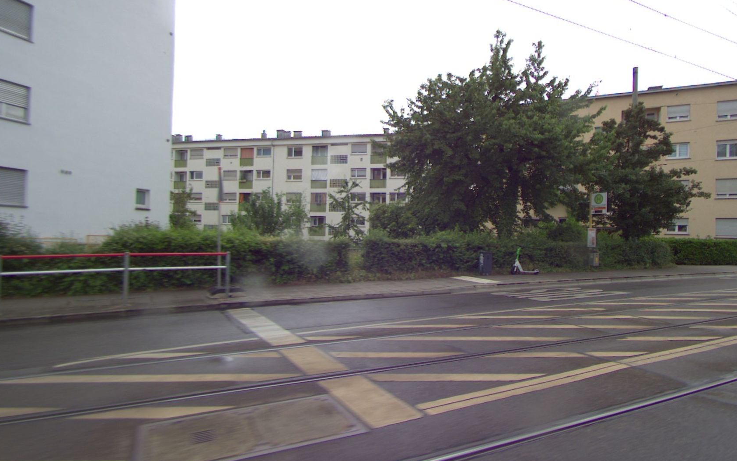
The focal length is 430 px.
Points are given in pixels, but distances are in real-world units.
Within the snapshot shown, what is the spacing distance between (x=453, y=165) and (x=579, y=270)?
6816 mm

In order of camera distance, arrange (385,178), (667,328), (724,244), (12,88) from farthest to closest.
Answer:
(385,178) → (724,244) → (12,88) → (667,328)

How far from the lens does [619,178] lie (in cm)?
2234

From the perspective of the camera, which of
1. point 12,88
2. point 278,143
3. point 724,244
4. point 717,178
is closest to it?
point 12,88

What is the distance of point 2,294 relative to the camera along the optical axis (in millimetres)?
9192

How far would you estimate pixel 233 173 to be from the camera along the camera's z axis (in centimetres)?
5563

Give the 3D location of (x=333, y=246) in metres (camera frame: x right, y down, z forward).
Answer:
(-1.14, 0.50, 14.06)

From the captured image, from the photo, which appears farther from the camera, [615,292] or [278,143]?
[278,143]

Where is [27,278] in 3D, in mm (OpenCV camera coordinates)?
(-7898, 1062, 10183)

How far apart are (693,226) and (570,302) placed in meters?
29.5

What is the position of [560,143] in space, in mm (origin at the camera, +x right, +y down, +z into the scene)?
(7880, -3408, 17473)

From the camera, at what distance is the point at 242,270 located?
12545mm

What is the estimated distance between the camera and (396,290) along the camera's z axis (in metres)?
12.0

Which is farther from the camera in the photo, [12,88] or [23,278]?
[12,88]

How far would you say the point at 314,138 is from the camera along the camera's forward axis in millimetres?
52206

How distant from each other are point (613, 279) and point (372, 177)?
36423 millimetres

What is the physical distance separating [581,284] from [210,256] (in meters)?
11.4

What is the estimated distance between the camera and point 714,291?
469 inches

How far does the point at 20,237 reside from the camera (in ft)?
33.8

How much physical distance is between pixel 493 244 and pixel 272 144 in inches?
1642

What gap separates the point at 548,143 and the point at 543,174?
1.34m

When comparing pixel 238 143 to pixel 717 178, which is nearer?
pixel 717 178

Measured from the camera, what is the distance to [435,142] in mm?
18651
